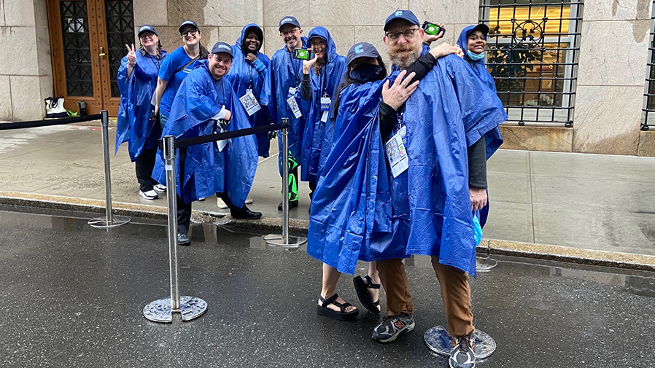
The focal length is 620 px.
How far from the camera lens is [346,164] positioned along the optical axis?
10.7 ft

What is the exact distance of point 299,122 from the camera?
5.91 meters

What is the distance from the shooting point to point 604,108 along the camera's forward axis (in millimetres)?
8971

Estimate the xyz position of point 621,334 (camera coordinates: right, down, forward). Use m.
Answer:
(1.72, 0.88, 3.59)

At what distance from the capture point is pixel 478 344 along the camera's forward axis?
344 centimetres

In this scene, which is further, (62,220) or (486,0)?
(486,0)

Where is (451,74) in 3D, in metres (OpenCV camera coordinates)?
(0.60, -0.53, 2.99)

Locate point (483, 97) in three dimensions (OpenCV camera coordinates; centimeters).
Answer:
(76, -42, 299)

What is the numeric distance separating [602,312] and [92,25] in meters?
10.6

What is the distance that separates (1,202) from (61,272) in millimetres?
2522

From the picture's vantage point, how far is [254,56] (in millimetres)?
6120

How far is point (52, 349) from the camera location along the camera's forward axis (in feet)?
11.0

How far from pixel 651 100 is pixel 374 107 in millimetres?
7753

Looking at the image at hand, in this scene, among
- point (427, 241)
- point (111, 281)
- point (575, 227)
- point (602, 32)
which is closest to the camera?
point (427, 241)

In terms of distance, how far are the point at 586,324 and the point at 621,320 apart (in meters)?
0.25

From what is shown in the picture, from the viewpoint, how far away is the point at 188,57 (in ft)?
19.4

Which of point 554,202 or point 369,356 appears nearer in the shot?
point 369,356

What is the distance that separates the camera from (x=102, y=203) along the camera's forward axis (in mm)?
6311

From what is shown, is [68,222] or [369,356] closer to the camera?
[369,356]

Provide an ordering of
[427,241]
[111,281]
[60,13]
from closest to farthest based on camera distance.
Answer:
[427,241]
[111,281]
[60,13]

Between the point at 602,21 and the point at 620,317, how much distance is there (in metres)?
6.20

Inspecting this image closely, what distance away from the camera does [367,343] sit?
3475mm

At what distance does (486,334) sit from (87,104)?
10408 mm
